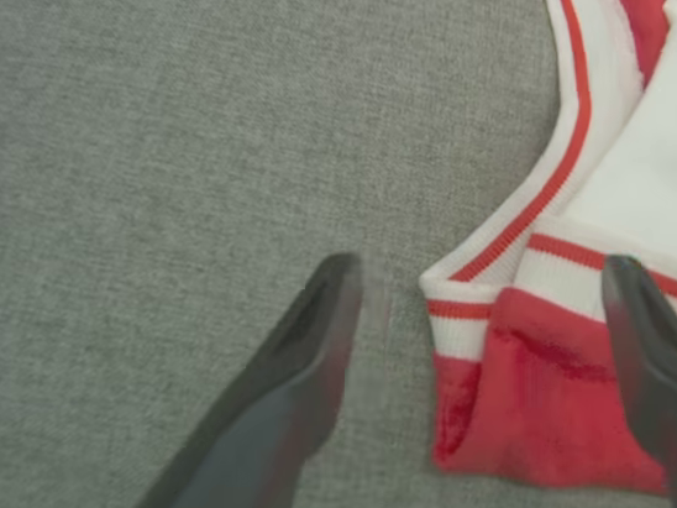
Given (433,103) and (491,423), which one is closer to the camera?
(491,423)

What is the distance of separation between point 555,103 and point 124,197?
109mm

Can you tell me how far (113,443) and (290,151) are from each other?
2.81 inches

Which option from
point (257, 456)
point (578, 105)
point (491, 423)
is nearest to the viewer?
point (257, 456)

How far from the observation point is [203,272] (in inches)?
5.38

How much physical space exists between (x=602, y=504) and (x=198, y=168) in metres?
0.117

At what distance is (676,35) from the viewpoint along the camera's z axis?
151 mm

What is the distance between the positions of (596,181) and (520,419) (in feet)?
0.180

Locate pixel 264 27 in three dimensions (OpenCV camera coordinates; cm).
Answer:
(-1.8, -5.9, 16.1)

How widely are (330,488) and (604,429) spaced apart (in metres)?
0.058

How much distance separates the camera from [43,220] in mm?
139

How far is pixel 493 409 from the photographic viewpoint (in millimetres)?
118

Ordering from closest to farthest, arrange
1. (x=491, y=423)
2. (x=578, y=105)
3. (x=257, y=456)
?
(x=257, y=456), (x=491, y=423), (x=578, y=105)

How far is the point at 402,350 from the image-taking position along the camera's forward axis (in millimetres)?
132

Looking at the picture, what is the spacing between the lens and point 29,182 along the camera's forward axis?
0.142 meters

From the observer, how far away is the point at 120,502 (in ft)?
0.404

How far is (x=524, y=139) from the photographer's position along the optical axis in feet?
0.498

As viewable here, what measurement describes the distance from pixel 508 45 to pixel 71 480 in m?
0.146

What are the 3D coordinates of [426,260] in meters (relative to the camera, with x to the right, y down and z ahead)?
(0.020, 0.001, 0.139)

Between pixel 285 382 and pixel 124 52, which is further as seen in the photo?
pixel 124 52

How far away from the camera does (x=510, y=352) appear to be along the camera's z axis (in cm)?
12.1

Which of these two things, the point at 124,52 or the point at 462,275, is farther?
the point at 124,52

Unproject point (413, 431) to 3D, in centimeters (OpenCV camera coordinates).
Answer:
(1.6, 3.7, 12.8)
